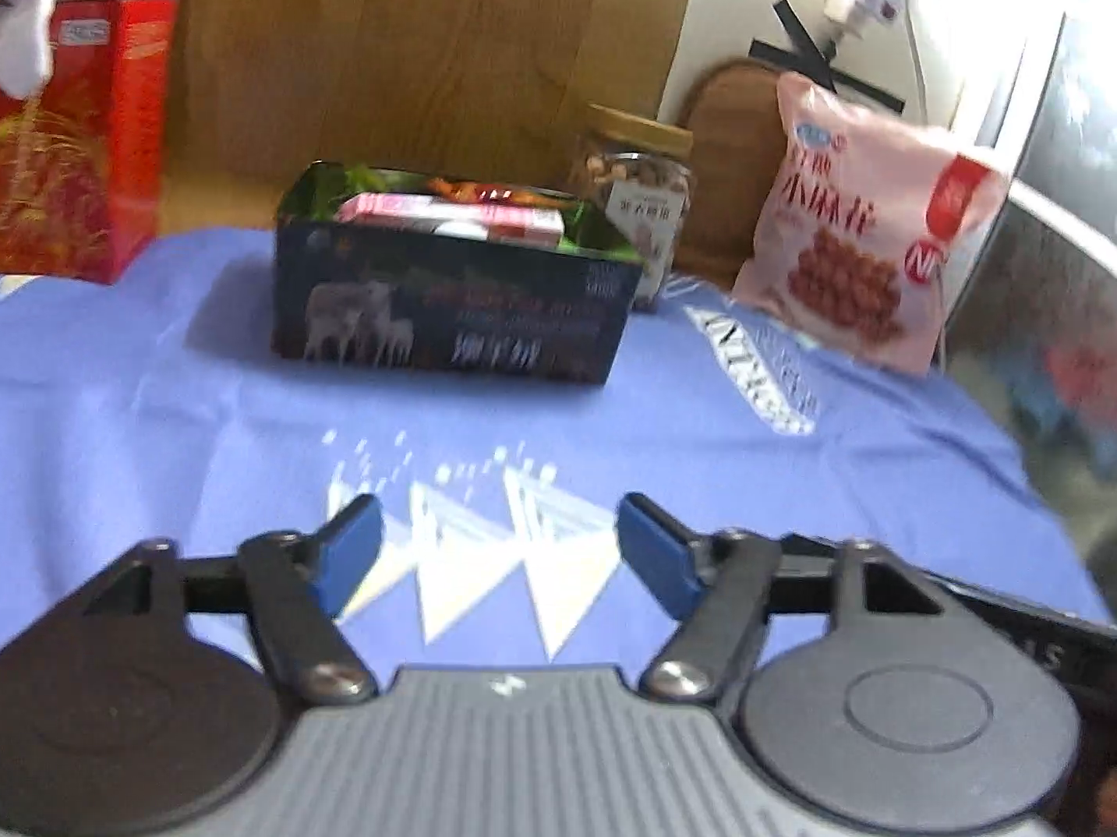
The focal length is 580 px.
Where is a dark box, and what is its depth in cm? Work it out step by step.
Location: (357, 294)
Opposite edges: (276, 257), (634, 293)
Apparent size = √((634 − 276)² + (293 − 257)²) = 360 px
Real size ≈ 19.6 cm
Depth = focal length × real size ÷ apparent size = 580 × 19.6 ÷ 360 = 31.6 cm
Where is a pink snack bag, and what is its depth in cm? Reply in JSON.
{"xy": [872, 199], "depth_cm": 41.4}
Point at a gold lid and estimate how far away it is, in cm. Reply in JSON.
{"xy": [638, 132], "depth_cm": 39.7}
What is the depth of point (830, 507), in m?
0.293
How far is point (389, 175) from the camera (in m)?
0.375
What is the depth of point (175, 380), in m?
0.264
